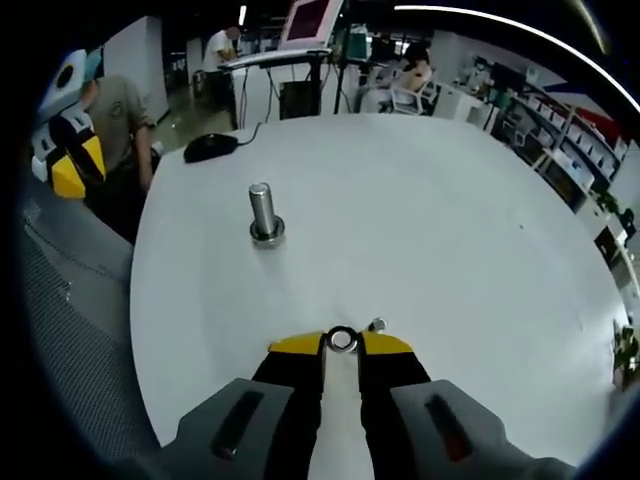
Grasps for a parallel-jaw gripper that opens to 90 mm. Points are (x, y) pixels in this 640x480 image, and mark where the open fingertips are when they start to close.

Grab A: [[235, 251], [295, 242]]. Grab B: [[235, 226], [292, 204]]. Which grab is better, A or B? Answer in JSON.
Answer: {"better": "B", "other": "misses"}

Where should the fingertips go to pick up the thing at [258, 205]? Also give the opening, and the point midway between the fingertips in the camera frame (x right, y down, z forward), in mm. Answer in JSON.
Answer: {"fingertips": [[243, 219], [284, 209]], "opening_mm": 41, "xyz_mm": [-67, -22, 190]}

